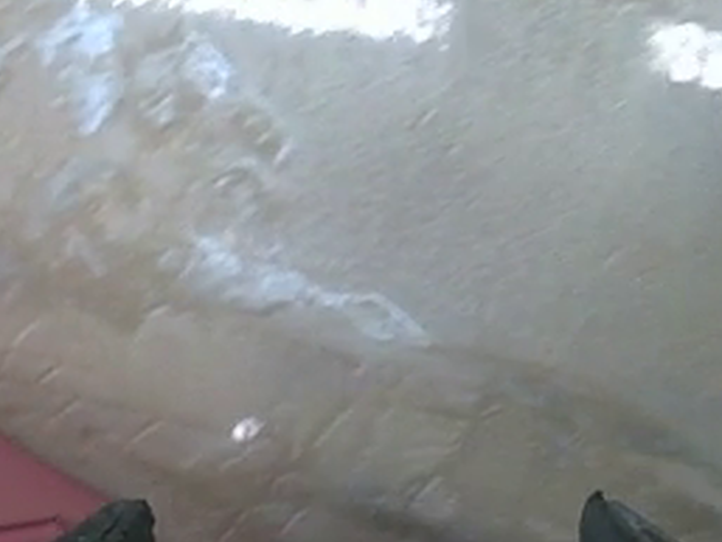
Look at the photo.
The camera sees the point at (x=77, y=88) at a depth of 19.4 cm.
The distance of the point at (x=377, y=153) from the point at (x=77, y=88) is about 5.6 cm.
The camera is separated from the point at (x=181, y=476) by 19.1 cm.
Along the camera's viewing axis, the point at (x=611, y=220) is 16.5 cm out.
The real-world distance between the point at (x=144, y=181) and the point at (x=434, y=212) is approximately 5.1 cm.
